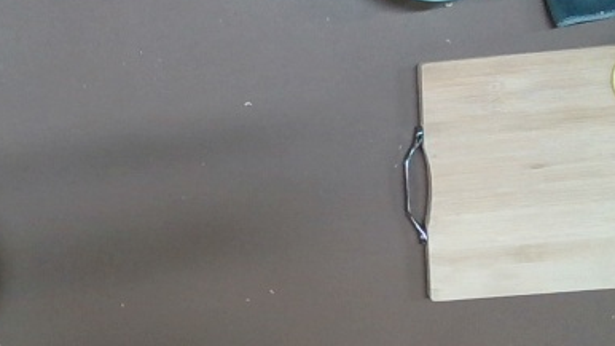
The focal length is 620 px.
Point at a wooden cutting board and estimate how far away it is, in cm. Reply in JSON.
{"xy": [561, 173], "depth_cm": 58.6}
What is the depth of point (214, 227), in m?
0.618
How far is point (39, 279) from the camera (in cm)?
63.8
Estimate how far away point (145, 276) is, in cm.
63.2
